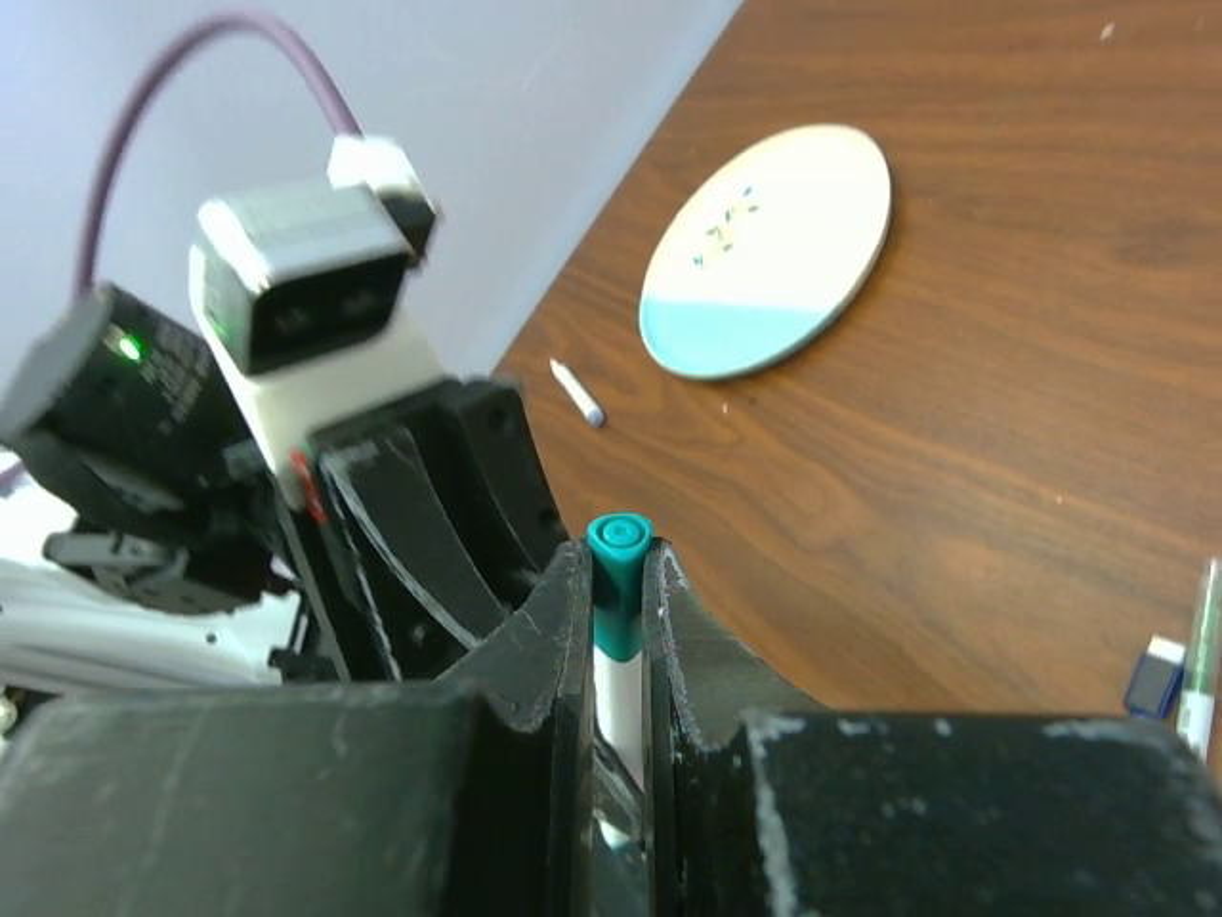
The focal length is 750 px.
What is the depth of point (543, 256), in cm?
75.9
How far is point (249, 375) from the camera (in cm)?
18.5
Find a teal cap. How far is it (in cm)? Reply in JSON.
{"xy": [621, 535], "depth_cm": 13.7}
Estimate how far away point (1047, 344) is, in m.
0.38
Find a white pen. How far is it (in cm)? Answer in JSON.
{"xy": [569, 383], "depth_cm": 63.5}
